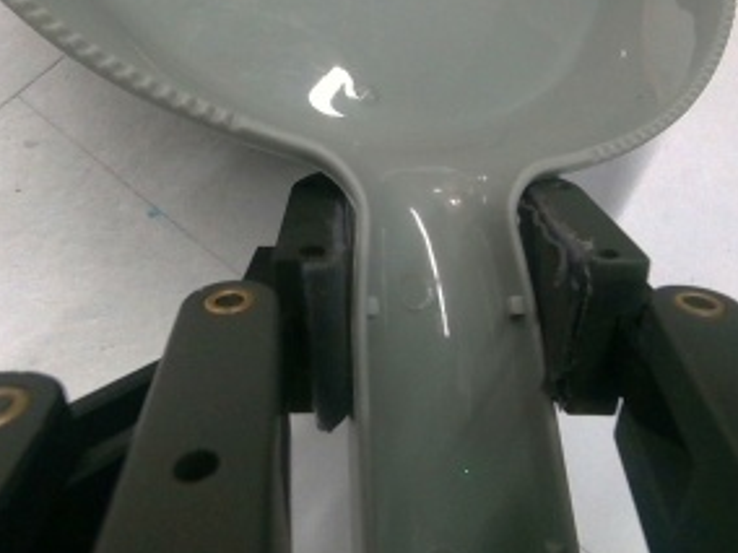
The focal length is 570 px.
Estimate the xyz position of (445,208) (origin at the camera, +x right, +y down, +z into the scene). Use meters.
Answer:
(0.014, -0.012, 0.099)

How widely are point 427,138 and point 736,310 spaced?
0.232ft

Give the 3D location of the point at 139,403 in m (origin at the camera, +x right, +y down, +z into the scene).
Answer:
(-0.030, 0.017, 0.075)

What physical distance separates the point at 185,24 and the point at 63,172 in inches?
1.81

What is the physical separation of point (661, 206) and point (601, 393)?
0.299ft

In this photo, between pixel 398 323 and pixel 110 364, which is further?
pixel 110 364

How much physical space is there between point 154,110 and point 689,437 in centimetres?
13.2

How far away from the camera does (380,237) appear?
9.7 centimetres

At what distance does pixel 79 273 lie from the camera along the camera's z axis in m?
0.128

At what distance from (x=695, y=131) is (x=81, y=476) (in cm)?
17.6

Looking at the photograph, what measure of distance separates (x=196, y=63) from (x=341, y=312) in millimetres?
65

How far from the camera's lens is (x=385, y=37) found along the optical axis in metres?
0.132

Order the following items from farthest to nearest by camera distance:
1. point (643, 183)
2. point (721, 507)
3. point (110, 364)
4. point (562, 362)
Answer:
1. point (643, 183)
2. point (110, 364)
3. point (562, 362)
4. point (721, 507)

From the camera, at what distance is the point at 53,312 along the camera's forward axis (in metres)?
0.125

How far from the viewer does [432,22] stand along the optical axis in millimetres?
137

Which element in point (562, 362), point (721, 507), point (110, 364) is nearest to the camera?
point (721, 507)

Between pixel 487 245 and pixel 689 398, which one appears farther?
pixel 487 245

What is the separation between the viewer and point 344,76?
127mm

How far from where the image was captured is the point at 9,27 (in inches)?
5.50

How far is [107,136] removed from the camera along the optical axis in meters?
0.137

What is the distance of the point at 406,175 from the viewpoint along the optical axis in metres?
0.104

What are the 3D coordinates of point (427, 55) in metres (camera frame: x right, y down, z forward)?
(0.014, -0.053, 0.134)

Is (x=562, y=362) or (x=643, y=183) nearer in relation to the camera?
(x=562, y=362)
